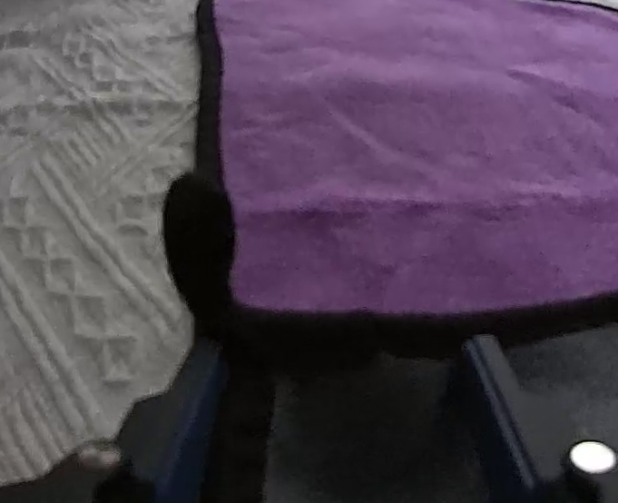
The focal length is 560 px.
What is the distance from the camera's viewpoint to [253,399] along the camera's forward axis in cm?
12.3

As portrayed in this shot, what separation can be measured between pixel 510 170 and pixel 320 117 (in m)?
0.073

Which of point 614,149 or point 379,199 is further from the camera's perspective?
point 614,149

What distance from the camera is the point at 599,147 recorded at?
207mm

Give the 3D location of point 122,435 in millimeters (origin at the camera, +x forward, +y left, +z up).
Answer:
(87, 32, -31)

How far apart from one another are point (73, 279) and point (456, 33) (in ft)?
0.719

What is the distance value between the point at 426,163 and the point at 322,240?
53 millimetres

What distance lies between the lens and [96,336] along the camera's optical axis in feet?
0.458

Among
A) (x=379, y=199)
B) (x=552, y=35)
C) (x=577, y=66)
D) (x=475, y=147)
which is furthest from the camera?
(x=552, y=35)

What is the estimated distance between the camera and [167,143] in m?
0.192

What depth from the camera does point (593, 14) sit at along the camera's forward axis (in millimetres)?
311

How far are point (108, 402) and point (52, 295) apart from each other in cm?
3.8

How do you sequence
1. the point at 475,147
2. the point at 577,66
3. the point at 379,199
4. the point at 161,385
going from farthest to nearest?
the point at 577,66 > the point at 475,147 > the point at 379,199 > the point at 161,385

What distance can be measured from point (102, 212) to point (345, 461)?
0.351 feet

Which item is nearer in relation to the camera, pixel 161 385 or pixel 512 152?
pixel 161 385

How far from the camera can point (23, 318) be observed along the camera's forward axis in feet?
0.458

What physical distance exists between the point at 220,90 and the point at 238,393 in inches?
5.12

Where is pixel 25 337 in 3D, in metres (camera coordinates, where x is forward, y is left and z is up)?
(0.136, 0.077, -0.024)

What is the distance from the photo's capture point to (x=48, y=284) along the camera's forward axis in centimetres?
14.8

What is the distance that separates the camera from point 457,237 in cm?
16.8

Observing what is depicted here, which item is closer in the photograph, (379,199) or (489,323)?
(489,323)

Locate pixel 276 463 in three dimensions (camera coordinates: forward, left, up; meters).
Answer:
(0.115, 0.007, -0.046)

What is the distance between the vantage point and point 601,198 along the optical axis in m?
0.185
